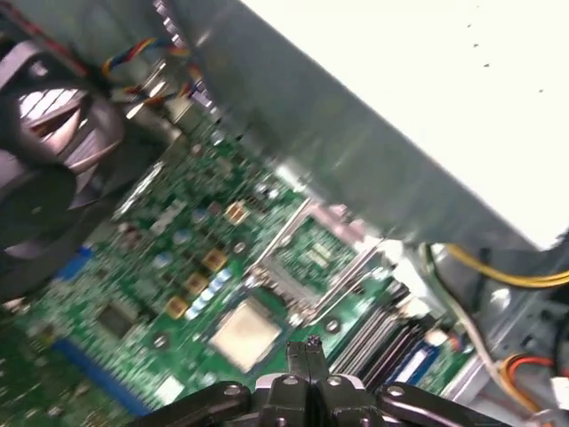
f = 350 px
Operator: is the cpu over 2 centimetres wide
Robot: Yes
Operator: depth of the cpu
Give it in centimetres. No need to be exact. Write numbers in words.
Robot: Twenty-one centimetres
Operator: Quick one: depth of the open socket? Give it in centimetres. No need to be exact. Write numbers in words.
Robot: Twenty-two centimetres
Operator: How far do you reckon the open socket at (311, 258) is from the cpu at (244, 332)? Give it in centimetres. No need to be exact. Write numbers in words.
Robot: Six centimetres
